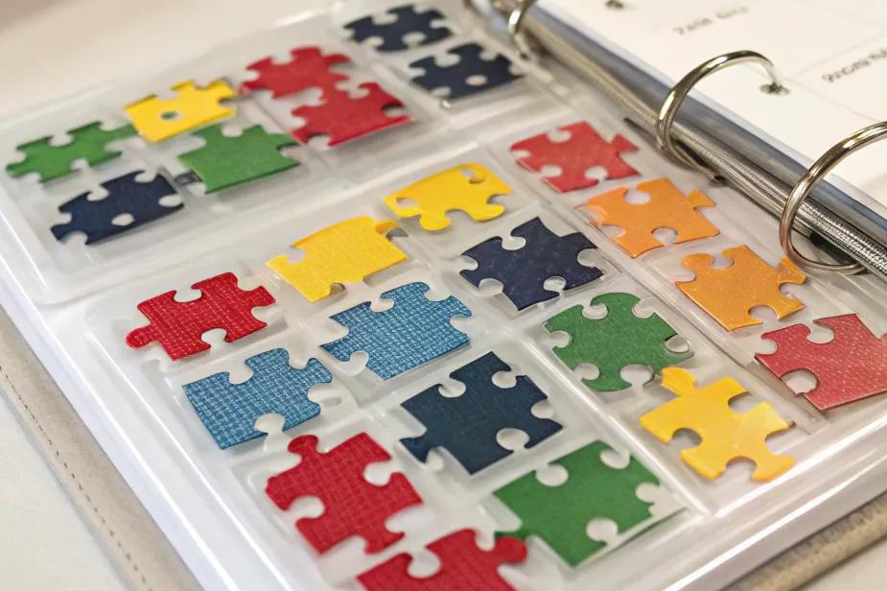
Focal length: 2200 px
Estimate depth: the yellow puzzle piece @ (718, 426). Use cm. 47.6cm
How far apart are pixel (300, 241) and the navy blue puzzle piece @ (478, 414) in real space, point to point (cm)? 7.8cm
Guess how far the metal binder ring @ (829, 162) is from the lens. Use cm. 51.6cm
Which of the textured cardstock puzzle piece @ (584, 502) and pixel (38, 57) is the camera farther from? pixel (38, 57)
